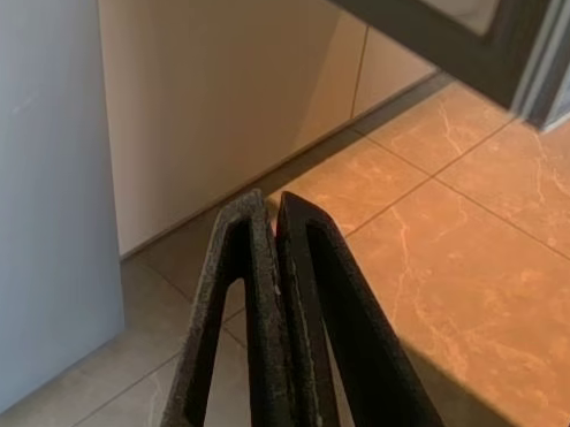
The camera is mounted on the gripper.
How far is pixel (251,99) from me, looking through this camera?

1223mm

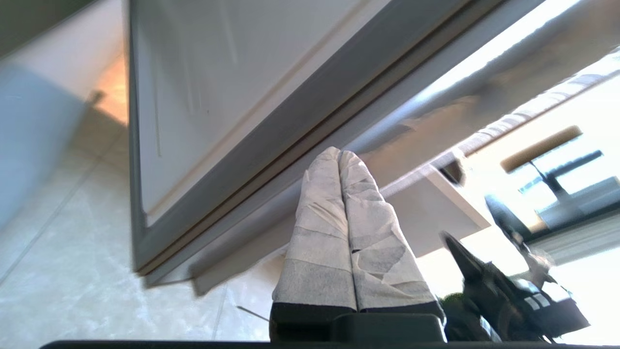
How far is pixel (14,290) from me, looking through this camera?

814mm

